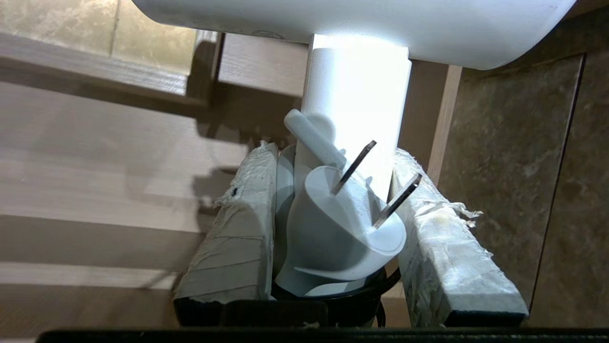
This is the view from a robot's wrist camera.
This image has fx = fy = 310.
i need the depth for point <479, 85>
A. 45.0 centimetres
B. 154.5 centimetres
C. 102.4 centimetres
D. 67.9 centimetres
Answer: A.
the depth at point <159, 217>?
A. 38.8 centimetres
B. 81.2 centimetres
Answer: A.
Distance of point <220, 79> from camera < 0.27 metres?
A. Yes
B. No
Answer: B.
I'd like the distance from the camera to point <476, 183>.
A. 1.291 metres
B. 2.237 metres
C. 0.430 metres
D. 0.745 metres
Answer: C.
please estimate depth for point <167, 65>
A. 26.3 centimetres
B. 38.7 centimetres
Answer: B.
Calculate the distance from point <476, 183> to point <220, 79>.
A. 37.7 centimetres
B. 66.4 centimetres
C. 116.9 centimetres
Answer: A.
